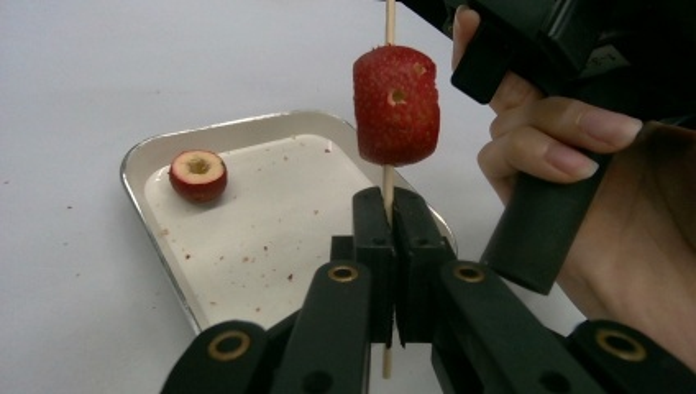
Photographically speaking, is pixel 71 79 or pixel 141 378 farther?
pixel 71 79

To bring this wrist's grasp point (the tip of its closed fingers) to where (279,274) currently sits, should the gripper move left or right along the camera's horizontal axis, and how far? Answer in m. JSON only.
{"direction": "left", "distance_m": 0.044}

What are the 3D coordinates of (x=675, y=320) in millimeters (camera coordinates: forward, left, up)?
(116, -107, -41)

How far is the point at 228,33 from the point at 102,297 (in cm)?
27.2

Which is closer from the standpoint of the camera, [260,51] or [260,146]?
[260,146]

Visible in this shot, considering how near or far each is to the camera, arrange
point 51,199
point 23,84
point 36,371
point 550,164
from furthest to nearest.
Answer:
point 23,84
point 51,199
point 36,371
point 550,164

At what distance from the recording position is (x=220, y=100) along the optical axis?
0.267 meters

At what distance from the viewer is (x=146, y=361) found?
0.141 m

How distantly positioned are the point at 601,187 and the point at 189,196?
0.610 feet

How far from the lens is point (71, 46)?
0.257m

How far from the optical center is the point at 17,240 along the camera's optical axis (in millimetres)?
158

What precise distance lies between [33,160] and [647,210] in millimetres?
281

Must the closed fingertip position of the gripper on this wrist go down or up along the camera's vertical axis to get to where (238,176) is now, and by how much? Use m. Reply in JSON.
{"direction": "up", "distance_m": 0.020}

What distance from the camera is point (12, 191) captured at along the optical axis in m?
0.172

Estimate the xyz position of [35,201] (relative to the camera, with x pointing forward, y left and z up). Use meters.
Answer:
(0.172, 0.152, -0.002)

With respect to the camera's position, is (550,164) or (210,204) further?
(210,204)

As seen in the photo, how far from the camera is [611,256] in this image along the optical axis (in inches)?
5.07

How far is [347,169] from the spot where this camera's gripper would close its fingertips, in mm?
142

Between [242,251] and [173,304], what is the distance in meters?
0.040

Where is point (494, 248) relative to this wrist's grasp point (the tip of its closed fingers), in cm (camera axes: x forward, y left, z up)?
(0.5, -3.9, -1.0)

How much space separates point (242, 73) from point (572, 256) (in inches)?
10.71

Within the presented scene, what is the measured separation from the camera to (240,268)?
6.97 inches

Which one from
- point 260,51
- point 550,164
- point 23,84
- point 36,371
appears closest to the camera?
point 550,164

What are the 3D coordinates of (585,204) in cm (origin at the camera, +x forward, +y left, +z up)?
(11.3, -7.6, -0.2)

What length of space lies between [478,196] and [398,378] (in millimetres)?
166

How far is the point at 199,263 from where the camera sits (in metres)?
0.173

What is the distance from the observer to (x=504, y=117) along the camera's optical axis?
0.432ft
